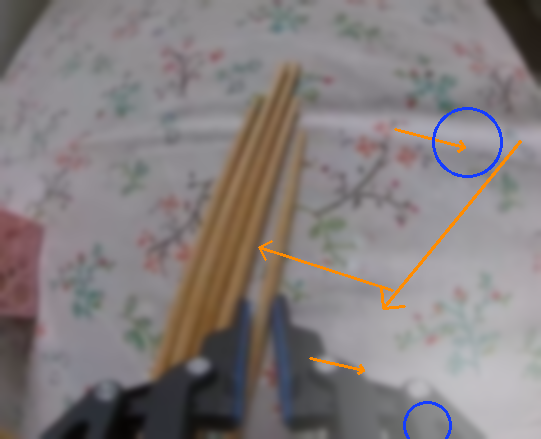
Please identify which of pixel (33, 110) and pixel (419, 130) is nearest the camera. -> Pixel (419, 130).
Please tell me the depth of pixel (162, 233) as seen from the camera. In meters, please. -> 0.145m.
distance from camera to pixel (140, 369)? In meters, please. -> 0.127m.
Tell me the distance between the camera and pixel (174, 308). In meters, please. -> 0.128m.
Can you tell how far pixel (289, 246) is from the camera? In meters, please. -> 0.130m.
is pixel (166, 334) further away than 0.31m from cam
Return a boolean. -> False
